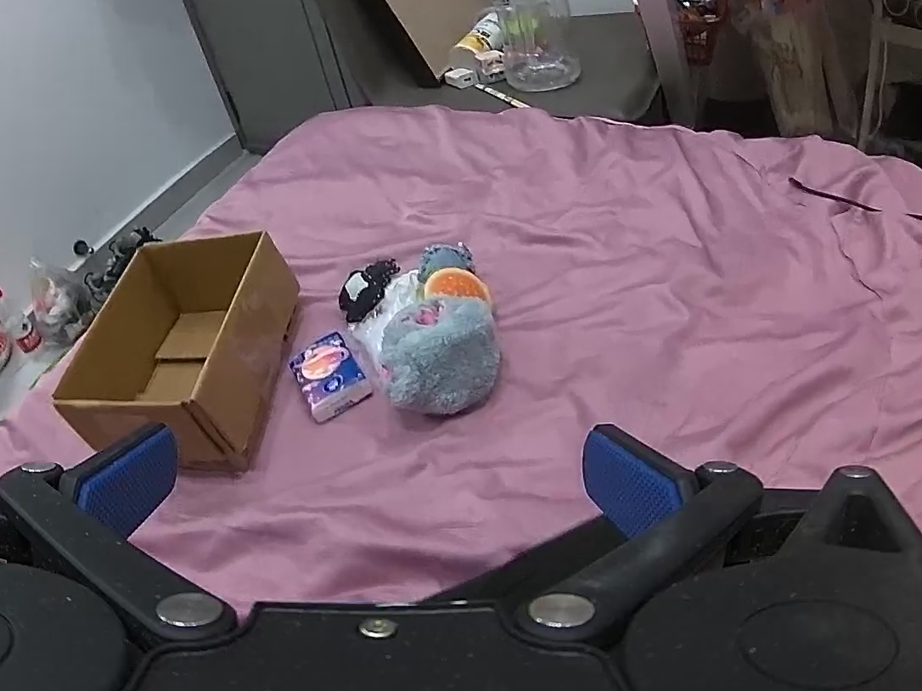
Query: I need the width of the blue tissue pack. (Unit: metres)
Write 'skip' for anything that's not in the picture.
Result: 0.051 m.
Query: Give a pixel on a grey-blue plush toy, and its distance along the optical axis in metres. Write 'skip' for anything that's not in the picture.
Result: x=442, y=364, 0.420 m
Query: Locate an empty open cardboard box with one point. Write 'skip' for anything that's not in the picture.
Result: x=189, y=347
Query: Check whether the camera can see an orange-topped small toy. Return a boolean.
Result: True
